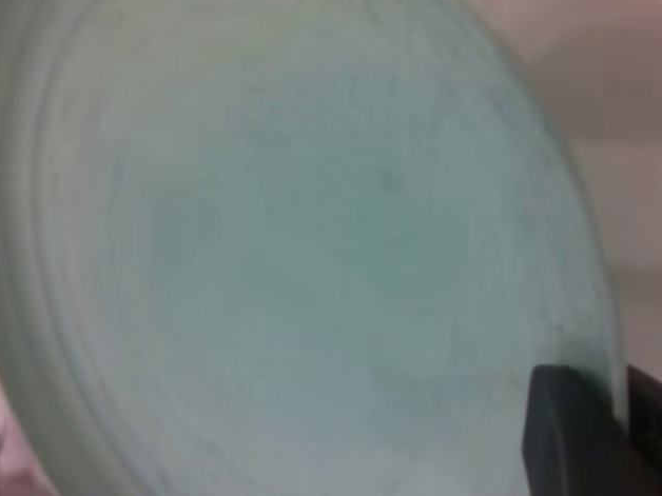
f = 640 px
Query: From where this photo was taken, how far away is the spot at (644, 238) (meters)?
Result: about 0.150 m
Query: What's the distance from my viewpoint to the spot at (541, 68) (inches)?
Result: about 6.6 in
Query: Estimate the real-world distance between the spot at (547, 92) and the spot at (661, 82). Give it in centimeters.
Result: about 2.8 cm
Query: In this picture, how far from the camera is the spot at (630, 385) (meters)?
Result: about 0.116 m
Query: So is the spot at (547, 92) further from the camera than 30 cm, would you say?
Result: nope
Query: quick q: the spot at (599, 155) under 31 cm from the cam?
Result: yep
